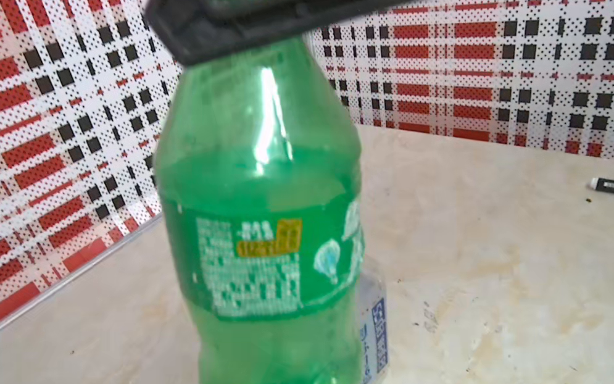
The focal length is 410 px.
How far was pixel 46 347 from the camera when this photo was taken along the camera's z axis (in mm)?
495

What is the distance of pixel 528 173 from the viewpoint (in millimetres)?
634

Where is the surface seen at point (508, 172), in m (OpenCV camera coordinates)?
(0.305, -0.026, 0.643)

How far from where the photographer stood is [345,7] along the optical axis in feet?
0.304

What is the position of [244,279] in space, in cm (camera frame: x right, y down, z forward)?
(-1.7, 2.2, 10.9)

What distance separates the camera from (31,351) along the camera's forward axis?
0.494 m

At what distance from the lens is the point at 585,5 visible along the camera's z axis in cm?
61.5

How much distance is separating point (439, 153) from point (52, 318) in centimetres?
63.4

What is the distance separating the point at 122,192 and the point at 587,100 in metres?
0.766

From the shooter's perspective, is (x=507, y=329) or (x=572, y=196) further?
(x=572, y=196)

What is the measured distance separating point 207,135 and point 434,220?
1.683ft

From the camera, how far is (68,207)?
0.642 meters

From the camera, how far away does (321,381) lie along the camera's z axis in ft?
0.450

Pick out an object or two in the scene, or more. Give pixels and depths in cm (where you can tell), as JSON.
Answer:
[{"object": "green bottle", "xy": [261, 247], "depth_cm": 10.6}, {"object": "clear bottle", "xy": [374, 323]}]

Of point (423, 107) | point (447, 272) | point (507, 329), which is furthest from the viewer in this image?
point (423, 107)

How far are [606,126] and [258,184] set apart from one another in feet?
2.434

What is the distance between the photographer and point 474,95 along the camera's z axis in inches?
30.27

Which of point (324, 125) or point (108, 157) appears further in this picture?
point (108, 157)
